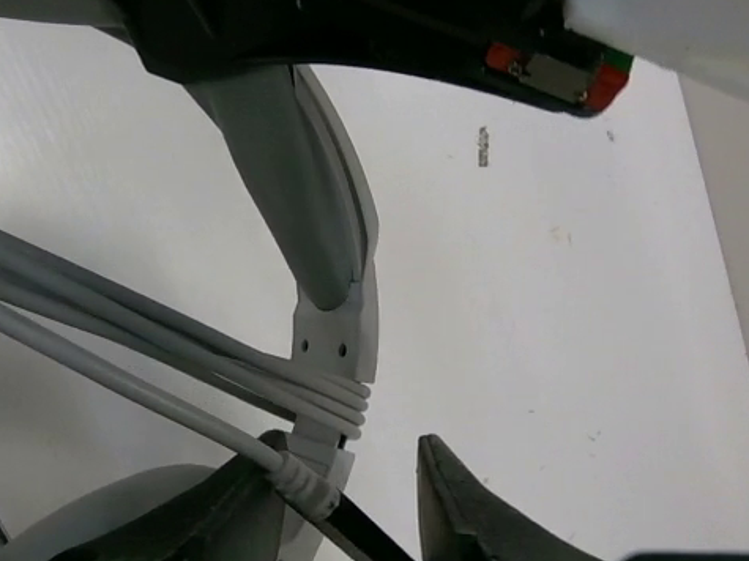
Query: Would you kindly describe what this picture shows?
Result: A cable is wrapped in several loops around a curved, bracket-like part, with dark gripper fingers at the bottom of the view.
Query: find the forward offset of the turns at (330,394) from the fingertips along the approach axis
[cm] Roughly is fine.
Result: 2 cm
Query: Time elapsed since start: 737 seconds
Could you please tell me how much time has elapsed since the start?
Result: 737 seconds
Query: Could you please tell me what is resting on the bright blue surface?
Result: The surface is white, not blue.
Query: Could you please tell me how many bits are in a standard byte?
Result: Eight bits
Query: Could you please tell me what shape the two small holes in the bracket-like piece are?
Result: Round
